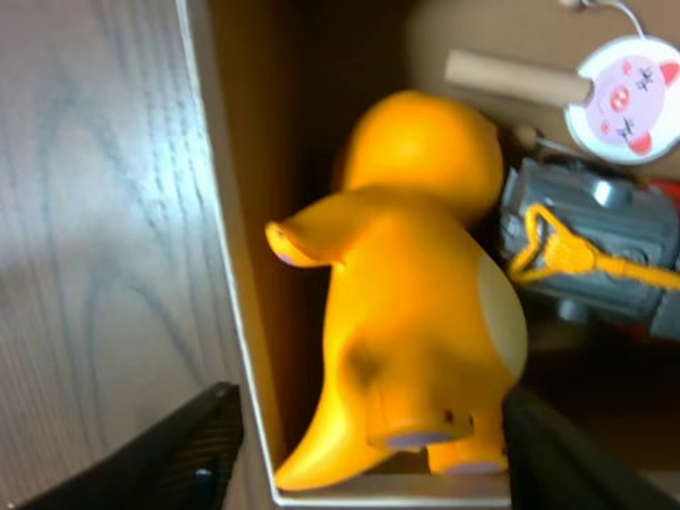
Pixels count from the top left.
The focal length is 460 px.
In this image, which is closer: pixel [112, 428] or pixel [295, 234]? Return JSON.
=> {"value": "pixel [295, 234]"}
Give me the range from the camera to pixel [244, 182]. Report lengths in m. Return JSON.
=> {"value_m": 0.144}
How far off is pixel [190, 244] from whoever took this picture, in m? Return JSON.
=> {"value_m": 0.249}
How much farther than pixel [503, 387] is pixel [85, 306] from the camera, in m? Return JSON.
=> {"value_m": 0.158}
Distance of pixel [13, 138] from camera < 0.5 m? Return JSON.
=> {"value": true}
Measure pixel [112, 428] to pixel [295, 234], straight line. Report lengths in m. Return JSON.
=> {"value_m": 0.231}
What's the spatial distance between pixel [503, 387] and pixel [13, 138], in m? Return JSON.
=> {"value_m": 0.279}
